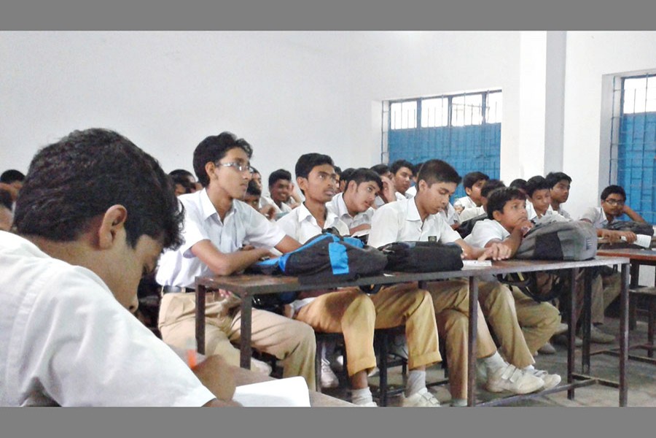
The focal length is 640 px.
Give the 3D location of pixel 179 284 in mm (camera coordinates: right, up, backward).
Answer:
(-609, -268, -2619)

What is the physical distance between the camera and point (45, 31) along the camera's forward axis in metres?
5.78

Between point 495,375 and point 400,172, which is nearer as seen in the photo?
point 495,375

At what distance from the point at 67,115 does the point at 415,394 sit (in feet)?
14.9

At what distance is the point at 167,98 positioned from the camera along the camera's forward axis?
6.66 meters

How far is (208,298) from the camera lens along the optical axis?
257 centimetres

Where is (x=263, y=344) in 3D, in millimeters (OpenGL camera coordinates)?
(-253, -490, -2500)

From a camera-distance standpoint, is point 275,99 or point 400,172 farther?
point 275,99

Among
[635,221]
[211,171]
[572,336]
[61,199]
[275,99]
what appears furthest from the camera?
[275,99]

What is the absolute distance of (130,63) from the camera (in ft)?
20.9

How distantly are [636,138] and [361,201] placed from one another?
3.45 meters

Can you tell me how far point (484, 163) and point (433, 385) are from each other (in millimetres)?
4269

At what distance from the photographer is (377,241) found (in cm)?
328

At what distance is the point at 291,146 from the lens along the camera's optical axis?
7.73m

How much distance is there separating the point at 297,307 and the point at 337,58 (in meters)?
5.77

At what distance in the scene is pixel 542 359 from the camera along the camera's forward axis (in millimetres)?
4086

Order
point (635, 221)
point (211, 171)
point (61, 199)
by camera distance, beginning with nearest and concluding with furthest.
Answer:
point (61, 199) → point (211, 171) → point (635, 221)

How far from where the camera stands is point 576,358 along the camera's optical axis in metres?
4.16

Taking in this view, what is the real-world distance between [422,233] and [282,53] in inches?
192

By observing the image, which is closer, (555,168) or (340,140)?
(555,168)

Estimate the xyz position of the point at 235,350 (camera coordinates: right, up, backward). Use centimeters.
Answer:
(-36, -50, -245)

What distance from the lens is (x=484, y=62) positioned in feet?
22.9

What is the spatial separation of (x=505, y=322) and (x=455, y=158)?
4413 mm
